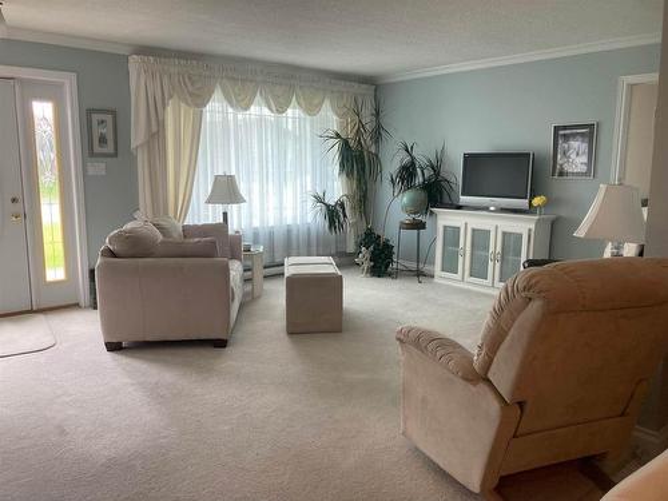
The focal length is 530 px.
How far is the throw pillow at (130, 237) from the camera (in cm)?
382.2
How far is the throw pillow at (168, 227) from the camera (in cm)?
474.8
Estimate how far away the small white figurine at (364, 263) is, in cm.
649.6
